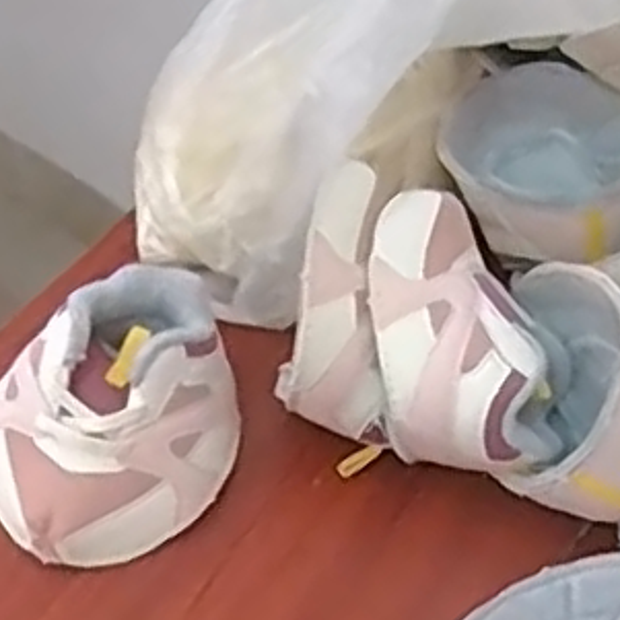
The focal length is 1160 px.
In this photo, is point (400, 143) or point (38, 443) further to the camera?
point (400, 143)

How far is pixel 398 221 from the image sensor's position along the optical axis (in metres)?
0.521

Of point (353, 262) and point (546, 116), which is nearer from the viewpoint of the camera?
point (353, 262)

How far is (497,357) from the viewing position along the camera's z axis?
49.3 centimetres

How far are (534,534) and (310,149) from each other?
0.658 feet

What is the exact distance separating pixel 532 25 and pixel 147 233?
0.223 meters

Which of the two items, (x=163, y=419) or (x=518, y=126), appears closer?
(x=163, y=419)

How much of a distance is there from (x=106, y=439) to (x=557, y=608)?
0.679 ft

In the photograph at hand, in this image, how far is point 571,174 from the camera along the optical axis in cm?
62.5

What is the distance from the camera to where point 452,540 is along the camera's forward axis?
527 millimetres

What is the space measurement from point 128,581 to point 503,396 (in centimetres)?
18.2

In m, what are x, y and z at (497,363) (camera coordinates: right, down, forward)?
(0.080, 0.023, 0.492)

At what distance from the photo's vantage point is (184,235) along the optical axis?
58.7 cm

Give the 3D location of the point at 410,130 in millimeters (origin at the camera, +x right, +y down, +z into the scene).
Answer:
(53, -95, 609)

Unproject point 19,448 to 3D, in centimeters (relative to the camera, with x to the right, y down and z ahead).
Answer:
(-12.9, 6.1, 52.6)

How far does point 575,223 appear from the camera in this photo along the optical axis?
56.5cm

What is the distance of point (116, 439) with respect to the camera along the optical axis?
0.515 metres

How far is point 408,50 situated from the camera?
1.640 feet

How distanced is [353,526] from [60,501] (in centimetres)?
13.0

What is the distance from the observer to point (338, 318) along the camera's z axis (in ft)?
1.616

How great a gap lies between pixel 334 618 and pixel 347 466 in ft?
0.243
